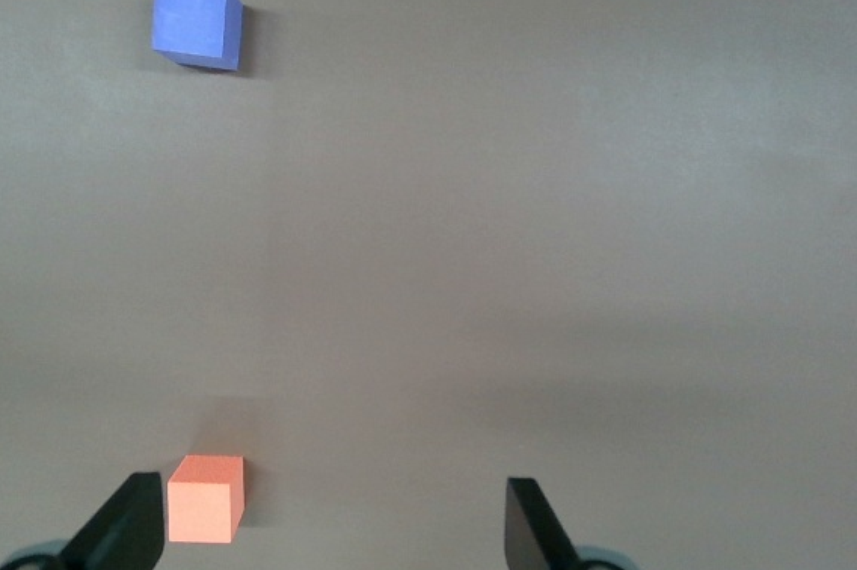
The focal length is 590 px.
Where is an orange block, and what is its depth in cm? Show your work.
Position in the image: (204, 487)
Edges: (205, 456), (205, 542)
Size in the image = 542 - 456 = 86 px
Real size ≈ 8.2 cm
Depth = focal length · real size / size in the image = 590 · 8.2 / 86 = 56.3 cm
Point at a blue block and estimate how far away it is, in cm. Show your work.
Position in the image: (198, 12)
Edges: (155, 18), (240, 27)
Size in the image = √((240 - 155)² + (27 - 18)²) = 85 px
Real size ≈ 7.1 cm
Depth = focal length · real size / size in the image = 590 · 7.1 / 85 = 49.3 cm
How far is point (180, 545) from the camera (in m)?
0.630
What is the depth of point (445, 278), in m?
0.583
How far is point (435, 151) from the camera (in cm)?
56.2
